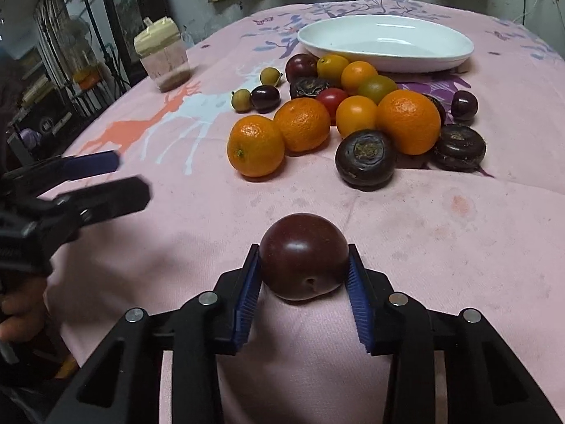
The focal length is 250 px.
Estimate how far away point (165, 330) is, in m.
0.06
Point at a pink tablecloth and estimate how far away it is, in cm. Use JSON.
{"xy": [487, 257], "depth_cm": 10.7}
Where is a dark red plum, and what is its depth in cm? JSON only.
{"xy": [303, 257], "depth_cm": 9.6}
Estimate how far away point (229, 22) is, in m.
1.20
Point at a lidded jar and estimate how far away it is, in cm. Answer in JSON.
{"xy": [163, 55], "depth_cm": 32.1}
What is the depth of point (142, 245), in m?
0.15
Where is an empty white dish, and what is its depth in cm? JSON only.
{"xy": [385, 43], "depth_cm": 33.7}
